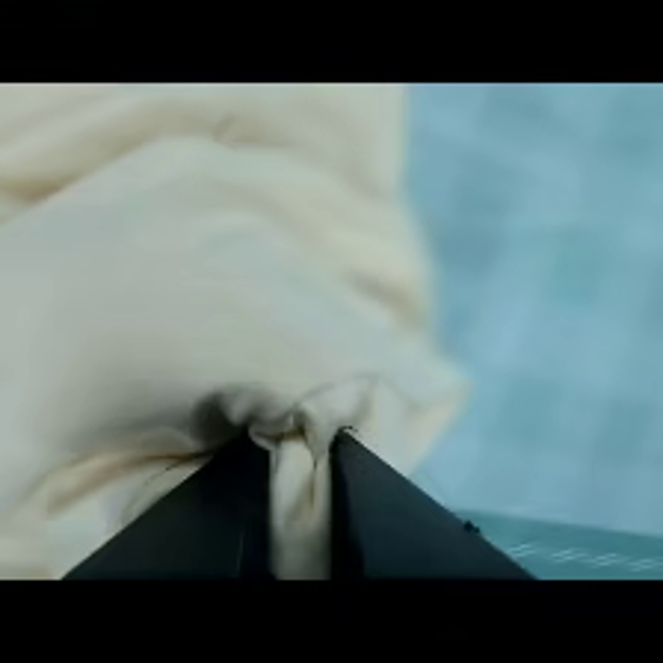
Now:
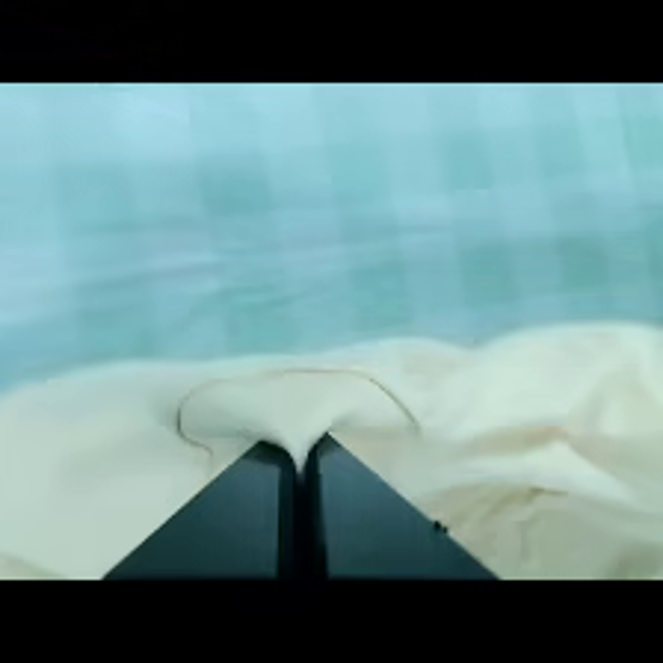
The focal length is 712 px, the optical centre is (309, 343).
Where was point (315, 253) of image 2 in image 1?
out of view
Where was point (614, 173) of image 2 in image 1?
out of view
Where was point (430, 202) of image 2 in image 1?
out of view
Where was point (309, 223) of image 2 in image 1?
out of view
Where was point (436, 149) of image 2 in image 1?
out of view
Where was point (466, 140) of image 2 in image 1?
out of view
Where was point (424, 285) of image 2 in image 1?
out of view
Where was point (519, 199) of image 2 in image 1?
out of view
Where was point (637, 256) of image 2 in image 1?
out of view
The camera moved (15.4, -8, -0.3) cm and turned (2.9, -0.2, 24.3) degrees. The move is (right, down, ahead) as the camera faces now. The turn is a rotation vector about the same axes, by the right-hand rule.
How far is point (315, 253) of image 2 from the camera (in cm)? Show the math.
Match in image 1: out of view, so can't triangulate
Depth ≈ 40.7 cm
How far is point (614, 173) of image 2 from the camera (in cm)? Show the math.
Match in image 1: out of view, so can't triangulate
Depth ≈ 49.7 cm
